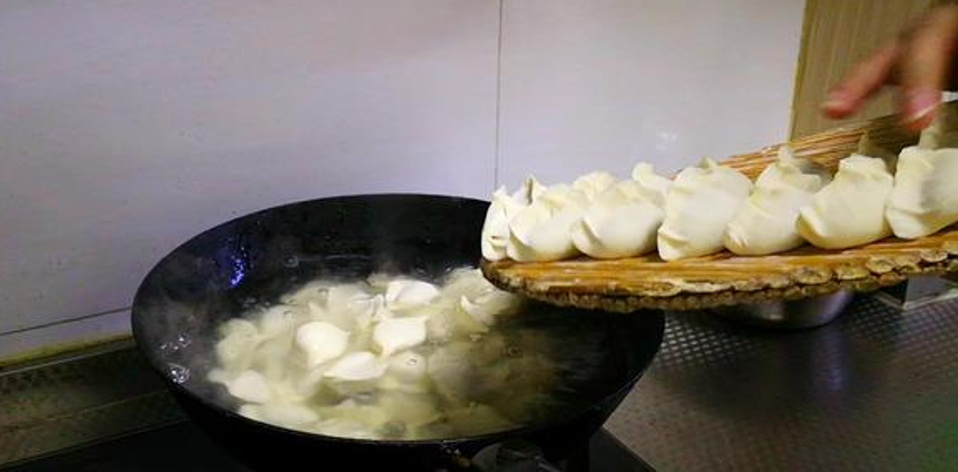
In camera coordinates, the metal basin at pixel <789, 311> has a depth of 112.4 centimetres.
